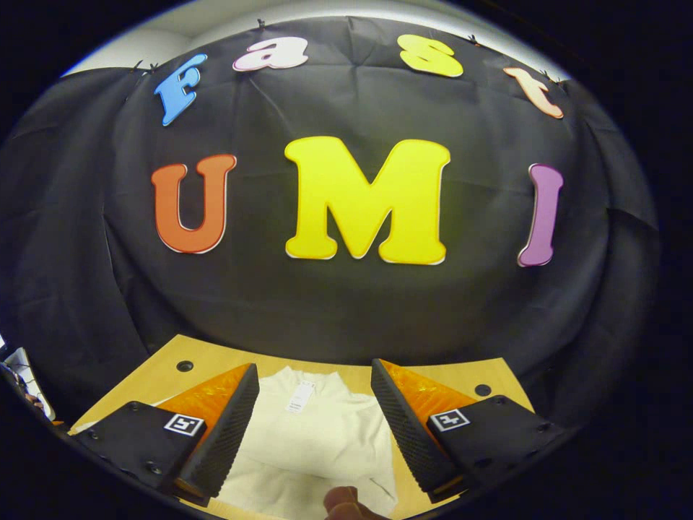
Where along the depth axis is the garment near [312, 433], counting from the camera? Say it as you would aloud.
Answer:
Thirty-six centimetres
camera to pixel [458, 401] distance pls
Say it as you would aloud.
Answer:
Eight centimetres
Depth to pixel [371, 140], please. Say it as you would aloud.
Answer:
Forty-two centimetres
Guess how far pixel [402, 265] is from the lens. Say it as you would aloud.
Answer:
Fifty-one centimetres
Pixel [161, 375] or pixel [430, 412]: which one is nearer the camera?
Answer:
Pixel [430, 412]
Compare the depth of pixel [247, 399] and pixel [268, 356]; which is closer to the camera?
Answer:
Pixel [247, 399]
